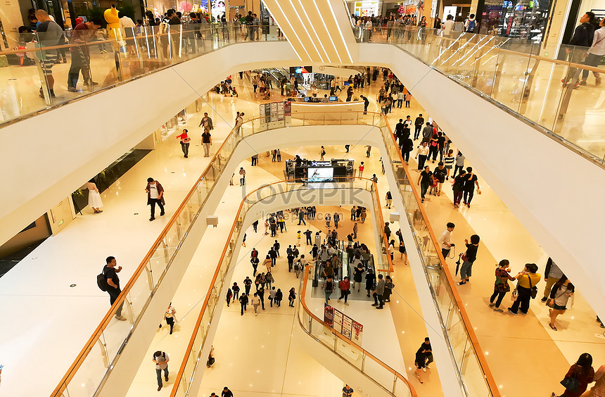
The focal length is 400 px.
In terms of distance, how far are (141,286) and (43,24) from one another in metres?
3.58

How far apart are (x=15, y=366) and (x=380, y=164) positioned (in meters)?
16.3

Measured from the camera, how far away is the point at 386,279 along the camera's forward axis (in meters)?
11.4

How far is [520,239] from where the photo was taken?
789 centimetres

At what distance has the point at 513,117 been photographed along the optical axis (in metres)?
4.12

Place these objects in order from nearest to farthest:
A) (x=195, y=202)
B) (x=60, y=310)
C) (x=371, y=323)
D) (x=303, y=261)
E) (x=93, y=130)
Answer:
(x=93, y=130) < (x=60, y=310) < (x=195, y=202) < (x=371, y=323) < (x=303, y=261)

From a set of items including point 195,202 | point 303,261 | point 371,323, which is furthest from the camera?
point 303,261

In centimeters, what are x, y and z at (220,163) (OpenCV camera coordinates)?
(-224, -95, 1083)

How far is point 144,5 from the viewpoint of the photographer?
57.4ft

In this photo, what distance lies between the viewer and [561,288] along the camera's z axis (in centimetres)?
528

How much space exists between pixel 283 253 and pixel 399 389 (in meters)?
8.68

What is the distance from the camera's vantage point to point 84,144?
4688 millimetres

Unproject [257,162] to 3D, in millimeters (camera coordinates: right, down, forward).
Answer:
(-2212, -1732, 19281)

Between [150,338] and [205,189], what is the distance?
389 cm

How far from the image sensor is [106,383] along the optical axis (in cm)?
456

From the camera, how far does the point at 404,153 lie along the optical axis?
1141 centimetres

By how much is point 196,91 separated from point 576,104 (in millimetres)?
7770

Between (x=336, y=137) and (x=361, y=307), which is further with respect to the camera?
(x=336, y=137)

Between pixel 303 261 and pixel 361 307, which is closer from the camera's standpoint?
pixel 361 307

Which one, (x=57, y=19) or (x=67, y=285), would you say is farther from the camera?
(x=57, y=19)

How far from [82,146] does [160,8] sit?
1874 cm

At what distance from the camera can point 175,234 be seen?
23.1ft

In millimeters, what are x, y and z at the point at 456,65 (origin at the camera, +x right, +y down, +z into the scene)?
(2503, -2171, 6441)
